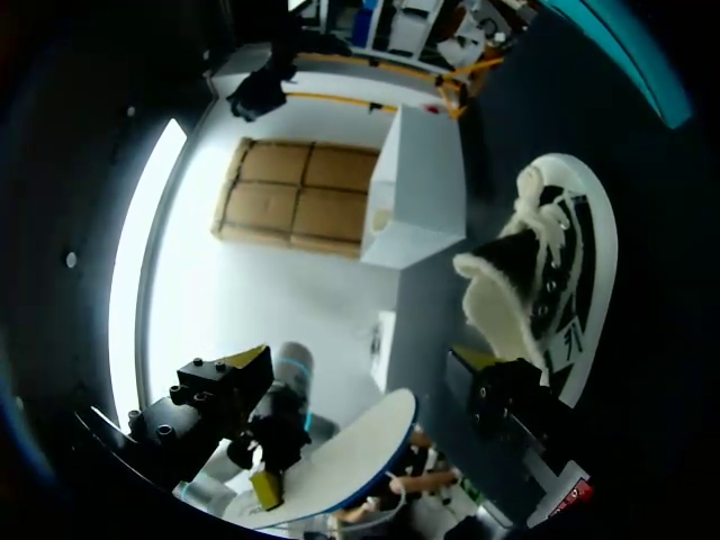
Q: please estimate depth for point (300, 317)
A: 1.53 m
B: 2.25 m
C: 3.32 m
D: 1.04 m
A: A
Q: Is point (369, 273) at less than 0.9 m from the camera?
A: Yes
B: No
A: B
Q: What distance is point (286, 172) from the camera at?
A: 1.52 m
B: 2.40 m
A: A
Q: I wonder if point (232, 387) is further away from the camera than point (395, 290).
A: Yes
B: No
A: B
